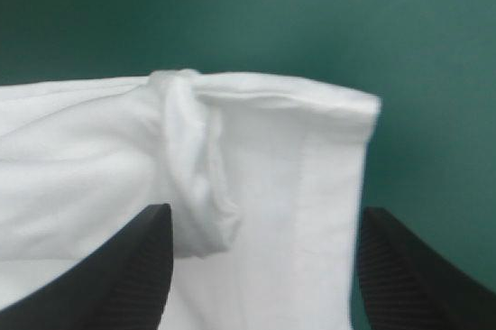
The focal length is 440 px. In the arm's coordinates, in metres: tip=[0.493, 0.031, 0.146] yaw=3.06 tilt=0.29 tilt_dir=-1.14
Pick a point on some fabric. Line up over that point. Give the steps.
Fabric: pixel (252, 155)
Spot straight below the gripper: (284, 185)
Offset right in the picture ~ -0.013 m
Offset up in the picture ~ 0.013 m
Picture right, in the arm's axes = (cos(yaw), sin(yaw)) = (cos(3.06), sin(3.06)) = (-0.997, 0.082)
Picture up, in the arm's axes = (-sin(yaw), cos(yaw)) = (-0.082, -0.997)
Move = offset right * picture right + offset up * picture up = -0.013 * (-0.997, 0.082) + 0.013 * (-0.082, -0.997) = (0.012, -0.014) m
Target = tip + move = (0.493, 0.031) + (0.012, -0.014) = (0.505, 0.017) m
Distance to move = sqrt(0.012**2 + (-0.014)**2) = 0.018 m
Already lined up (within 0.02 m)? 0.018 < 0.02, so yes
